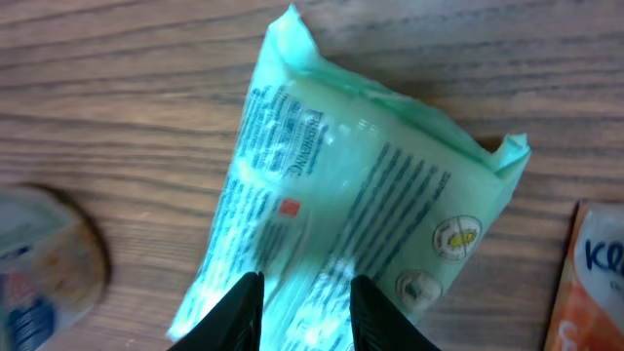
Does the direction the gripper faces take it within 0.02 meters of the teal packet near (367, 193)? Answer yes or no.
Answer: No
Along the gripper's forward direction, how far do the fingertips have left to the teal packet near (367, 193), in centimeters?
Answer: Around 1.0 centimeters
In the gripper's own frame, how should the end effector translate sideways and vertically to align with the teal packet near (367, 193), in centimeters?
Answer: Right: 1.7 centimeters, up: 2.7 centimeters
